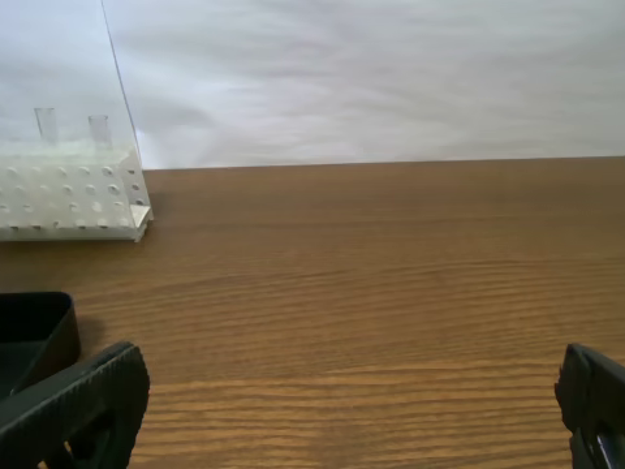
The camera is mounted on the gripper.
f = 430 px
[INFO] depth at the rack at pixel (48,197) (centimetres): 44.4
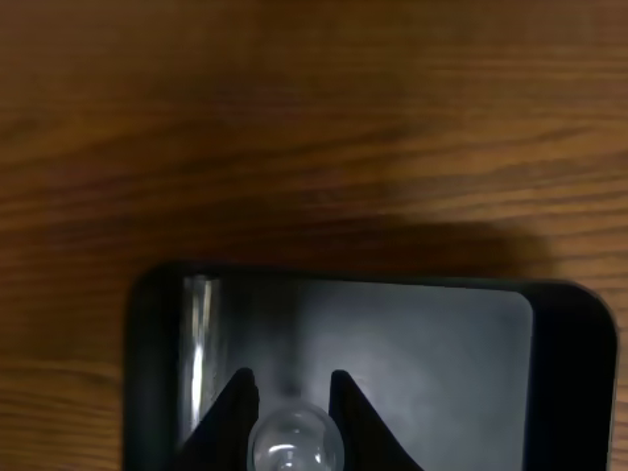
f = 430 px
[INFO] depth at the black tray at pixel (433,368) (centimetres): 20.7
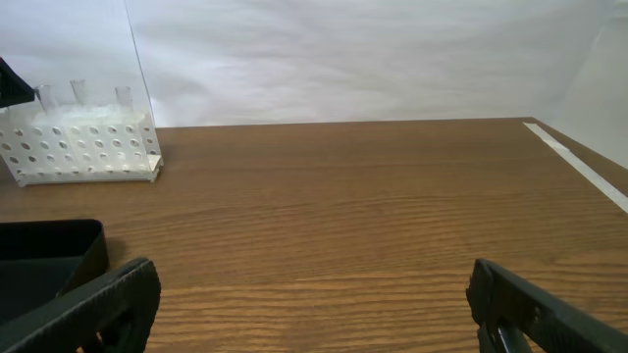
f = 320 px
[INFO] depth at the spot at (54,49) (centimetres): 51.6
